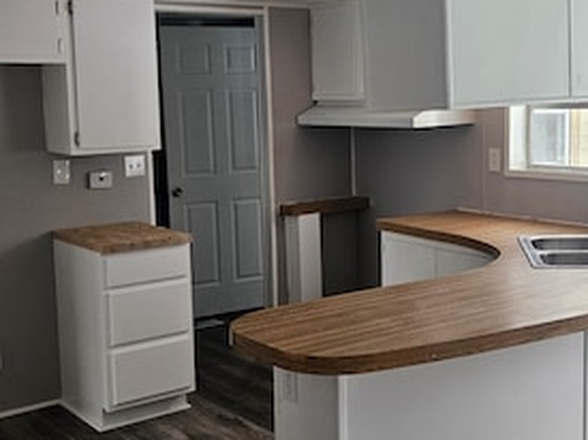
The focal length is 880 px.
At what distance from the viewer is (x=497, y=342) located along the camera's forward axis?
8.03 ft

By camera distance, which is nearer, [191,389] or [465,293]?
[465,293]

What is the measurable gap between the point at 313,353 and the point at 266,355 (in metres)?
0.15

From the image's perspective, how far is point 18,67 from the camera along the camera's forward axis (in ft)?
14.6

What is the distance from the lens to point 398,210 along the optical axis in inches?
214

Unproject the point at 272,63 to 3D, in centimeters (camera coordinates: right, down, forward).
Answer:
(-13, -98, 546)

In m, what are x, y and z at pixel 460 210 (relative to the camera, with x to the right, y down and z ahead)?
(0.93, -0.05, 4.82)

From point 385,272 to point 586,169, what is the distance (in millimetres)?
1135

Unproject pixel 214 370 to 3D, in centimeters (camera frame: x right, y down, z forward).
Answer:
(-45, 87, 516)

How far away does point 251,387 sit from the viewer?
4.82 m

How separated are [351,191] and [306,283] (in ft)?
2.27

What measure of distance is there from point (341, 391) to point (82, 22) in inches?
103

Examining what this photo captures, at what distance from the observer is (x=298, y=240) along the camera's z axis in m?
5.57

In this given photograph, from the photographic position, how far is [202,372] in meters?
5.13

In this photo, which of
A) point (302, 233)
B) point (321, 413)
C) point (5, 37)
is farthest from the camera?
point (302, 233)

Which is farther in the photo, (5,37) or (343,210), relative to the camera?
(343,210)

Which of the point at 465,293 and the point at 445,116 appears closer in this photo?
the point at 465,293

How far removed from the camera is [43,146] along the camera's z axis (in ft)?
14.9

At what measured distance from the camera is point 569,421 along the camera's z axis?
2.88 metres

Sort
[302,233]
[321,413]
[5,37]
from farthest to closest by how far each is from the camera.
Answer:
[302,233], [5,37], [321,413]

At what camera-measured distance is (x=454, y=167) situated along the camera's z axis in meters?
4.89

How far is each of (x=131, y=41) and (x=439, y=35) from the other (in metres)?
2.40

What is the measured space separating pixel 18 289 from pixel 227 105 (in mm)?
2148
